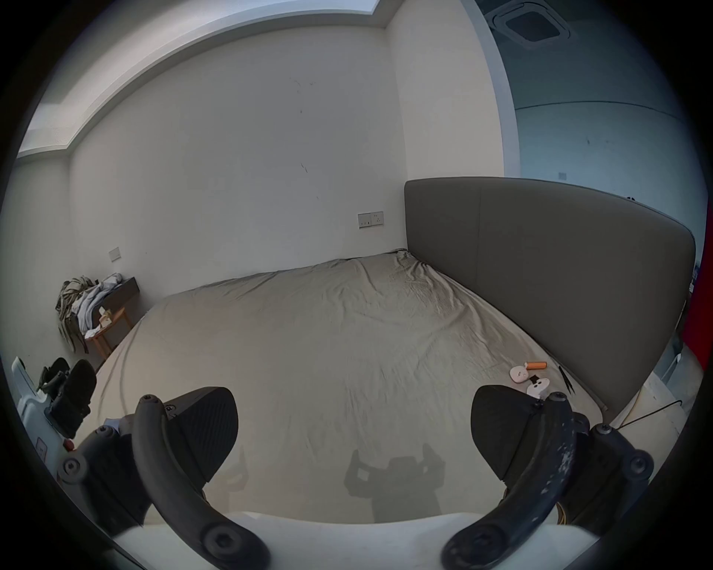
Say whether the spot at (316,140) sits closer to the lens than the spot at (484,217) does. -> No
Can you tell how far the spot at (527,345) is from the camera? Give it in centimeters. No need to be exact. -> The spot at (527,345) sits about 52 cm away.
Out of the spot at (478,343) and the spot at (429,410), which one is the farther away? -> The spot at (478,343), by depth.
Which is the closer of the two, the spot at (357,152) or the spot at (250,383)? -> The spot at (250,383) is the nearer one.
